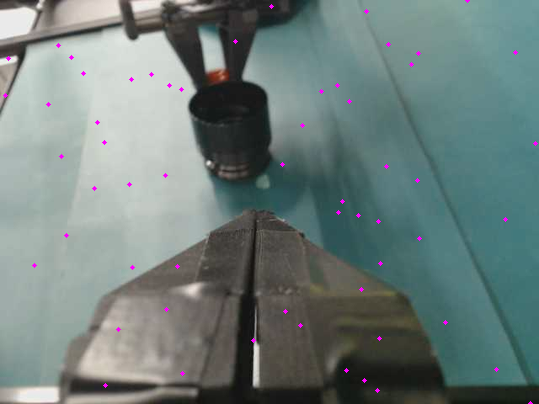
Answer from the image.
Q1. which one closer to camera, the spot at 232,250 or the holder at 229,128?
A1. Going with the spot at 232,250.

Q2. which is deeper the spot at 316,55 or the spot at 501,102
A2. That would be the spot at 316,55.

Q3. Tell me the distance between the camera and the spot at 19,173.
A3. Maybe 544 millimeters.

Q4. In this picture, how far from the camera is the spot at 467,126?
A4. Its depth is about 496 millimeters.

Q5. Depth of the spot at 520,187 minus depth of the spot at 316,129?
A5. Roughly -85 millimeters.

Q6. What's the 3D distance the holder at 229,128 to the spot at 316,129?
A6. Close to 116 millimeters.

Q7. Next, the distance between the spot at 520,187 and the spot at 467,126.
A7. The distance is about 89 millimeters.

